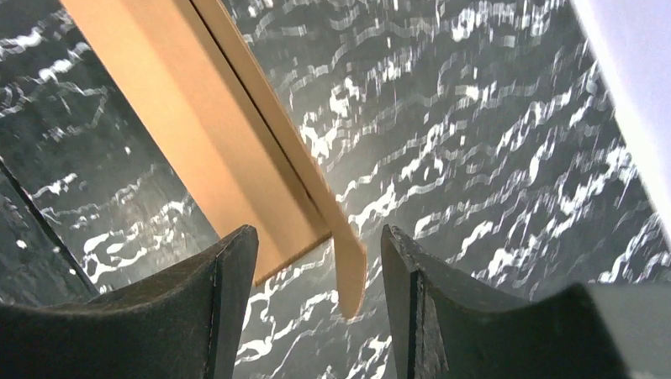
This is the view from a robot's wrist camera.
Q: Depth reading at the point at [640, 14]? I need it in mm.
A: around 476 millimeters
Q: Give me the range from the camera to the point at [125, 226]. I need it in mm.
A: around 368 millimeters
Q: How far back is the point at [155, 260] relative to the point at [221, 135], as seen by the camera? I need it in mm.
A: around 159 millimeters
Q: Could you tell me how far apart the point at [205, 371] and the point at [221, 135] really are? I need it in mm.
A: around 156 millimeters
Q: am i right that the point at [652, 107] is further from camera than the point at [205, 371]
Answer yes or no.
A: yes
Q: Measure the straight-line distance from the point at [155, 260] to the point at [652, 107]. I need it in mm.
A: around 690 millimeters
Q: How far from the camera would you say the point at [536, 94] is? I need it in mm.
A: around 503 millimeters
